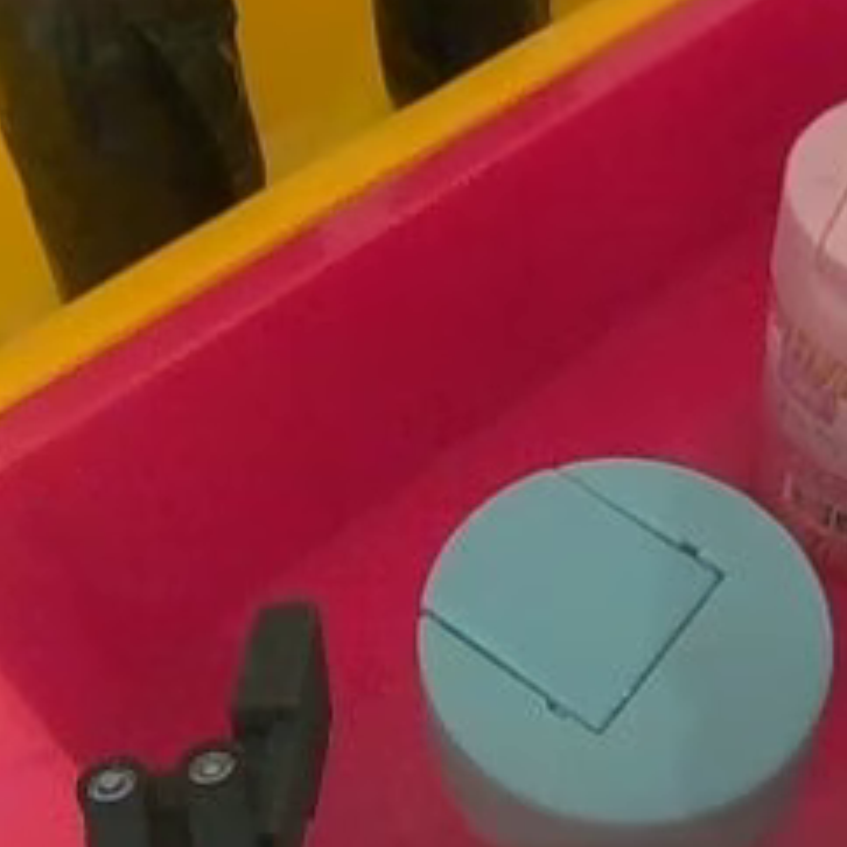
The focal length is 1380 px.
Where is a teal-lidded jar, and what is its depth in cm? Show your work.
Location: (607, 624)
Opposite edges: (418, 651), (831, 651)
Size in pixels = 831 - 418 = 413 px
True size ≈ 4.7 cm
Distance = focal length × true size / size in pixels = 1380 × 4.7 / 413 = 15.7 cm
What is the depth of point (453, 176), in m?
0.235
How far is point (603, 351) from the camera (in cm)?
29.2
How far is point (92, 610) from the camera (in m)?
0.227
